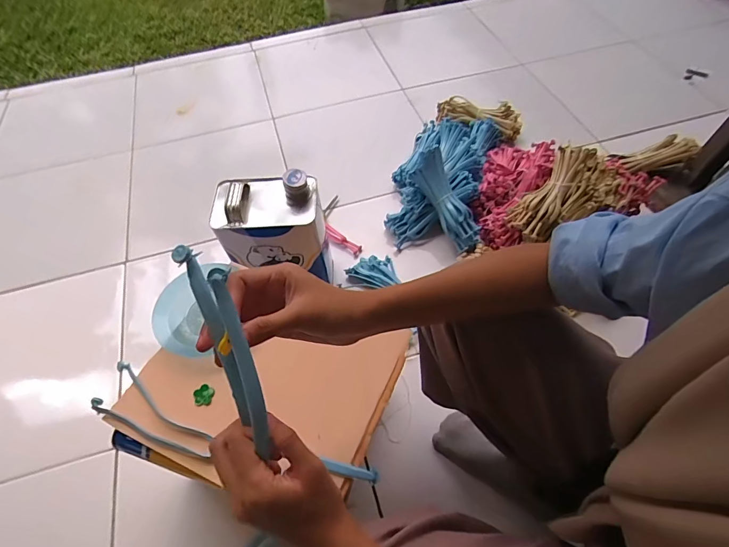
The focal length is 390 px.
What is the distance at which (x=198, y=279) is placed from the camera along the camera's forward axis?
10.77 inches

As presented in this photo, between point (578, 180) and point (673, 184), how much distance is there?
0.290 m

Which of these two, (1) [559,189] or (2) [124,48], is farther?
(2) [124,48]

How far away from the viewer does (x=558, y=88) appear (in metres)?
1.181

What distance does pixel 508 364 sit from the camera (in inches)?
15.90

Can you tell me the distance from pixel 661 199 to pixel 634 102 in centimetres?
56.4

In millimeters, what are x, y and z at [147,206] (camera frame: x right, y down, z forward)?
(-642, -198, 1157)

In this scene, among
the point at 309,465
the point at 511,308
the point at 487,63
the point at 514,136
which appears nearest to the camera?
the point at 309,465

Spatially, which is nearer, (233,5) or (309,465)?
(309,465)

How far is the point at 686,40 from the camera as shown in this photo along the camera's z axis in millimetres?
1120

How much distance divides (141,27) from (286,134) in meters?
1.309

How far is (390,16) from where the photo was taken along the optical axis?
128.2cm

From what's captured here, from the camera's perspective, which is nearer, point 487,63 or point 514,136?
point 514,136

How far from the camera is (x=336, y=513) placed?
277mm

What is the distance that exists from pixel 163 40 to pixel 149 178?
105.0 centimetres

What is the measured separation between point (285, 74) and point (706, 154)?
1.193m

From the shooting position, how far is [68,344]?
76.9 cm

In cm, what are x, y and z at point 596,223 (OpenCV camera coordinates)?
(19.7, -4.3, 33.1)

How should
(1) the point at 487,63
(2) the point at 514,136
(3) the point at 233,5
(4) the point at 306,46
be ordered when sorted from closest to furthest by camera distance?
(2) the point at 514,136 < (4) the point at 306,46 < (1) the point at 487,63 < (3) the point at 233,5

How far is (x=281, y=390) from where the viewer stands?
1.493 ft

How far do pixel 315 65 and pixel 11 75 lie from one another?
1314 mm

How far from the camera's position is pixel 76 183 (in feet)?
3.377

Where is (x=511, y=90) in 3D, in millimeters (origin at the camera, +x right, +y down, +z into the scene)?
(442, -551, 1179)
